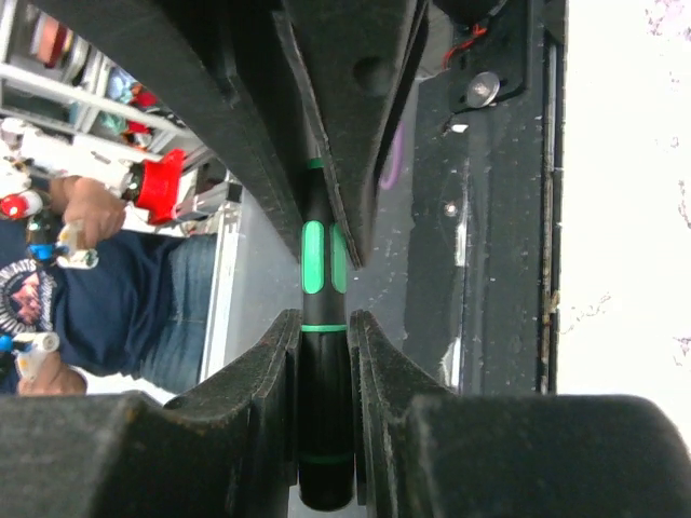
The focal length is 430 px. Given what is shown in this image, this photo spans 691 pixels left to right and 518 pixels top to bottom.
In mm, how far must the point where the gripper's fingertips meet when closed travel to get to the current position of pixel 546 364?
200

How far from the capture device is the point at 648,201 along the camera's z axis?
0.821 feet

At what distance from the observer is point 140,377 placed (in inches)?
41.63

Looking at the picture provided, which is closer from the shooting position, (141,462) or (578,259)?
(141,462)

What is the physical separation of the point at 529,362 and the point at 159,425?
11.83 inches

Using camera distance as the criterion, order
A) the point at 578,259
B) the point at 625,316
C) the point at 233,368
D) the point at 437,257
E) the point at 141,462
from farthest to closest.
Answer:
the point at 437,257
the point at 578,259
the point at 625,316
the point at 233,368
the point at 141,462

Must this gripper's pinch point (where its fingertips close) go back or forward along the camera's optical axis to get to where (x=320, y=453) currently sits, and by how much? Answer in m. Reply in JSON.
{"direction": "back", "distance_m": 0.045}

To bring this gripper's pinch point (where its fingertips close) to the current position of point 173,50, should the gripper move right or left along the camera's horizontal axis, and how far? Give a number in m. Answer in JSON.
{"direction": "left", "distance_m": 0.023}

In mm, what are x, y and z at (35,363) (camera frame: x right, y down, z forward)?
(-636, 207, 849)

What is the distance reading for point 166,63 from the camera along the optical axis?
0.236 feet

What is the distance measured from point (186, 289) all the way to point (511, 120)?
2.697ft

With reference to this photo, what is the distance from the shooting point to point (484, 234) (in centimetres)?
33.5

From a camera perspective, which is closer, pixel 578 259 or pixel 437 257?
pixel 578 259

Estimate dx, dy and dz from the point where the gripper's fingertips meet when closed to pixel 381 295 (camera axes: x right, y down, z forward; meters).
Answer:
(0.038, 0.013, 0.263)

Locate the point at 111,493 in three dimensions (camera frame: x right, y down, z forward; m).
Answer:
(-0.017, 0.016, 0.030)

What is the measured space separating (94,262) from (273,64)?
93.3 cm

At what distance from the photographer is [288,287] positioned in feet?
1.799

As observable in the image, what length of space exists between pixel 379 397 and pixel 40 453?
50mm

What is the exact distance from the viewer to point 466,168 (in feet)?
1.166

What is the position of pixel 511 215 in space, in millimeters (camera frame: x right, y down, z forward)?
(123, -35, 320)

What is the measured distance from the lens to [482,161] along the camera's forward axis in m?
0.347

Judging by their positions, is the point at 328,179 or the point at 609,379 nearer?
the point at 328,179

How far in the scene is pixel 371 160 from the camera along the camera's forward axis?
0.094 meters

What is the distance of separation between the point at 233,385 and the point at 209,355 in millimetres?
662

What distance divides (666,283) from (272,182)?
0.241 m

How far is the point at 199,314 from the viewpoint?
0.951 meters

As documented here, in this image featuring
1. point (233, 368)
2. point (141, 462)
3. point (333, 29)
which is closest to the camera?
point (141, 462)
